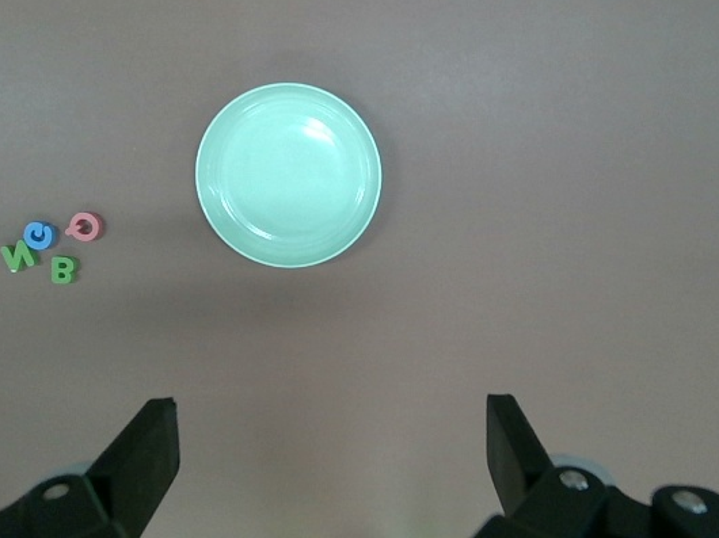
### I'd like to know the width of the green plate near column 286, row 166.
Maybe 19.8 cm.

### Where along the depth axis is the green plate near column 286, row 166, counting from the camera?
Depth: 58.1 cm.

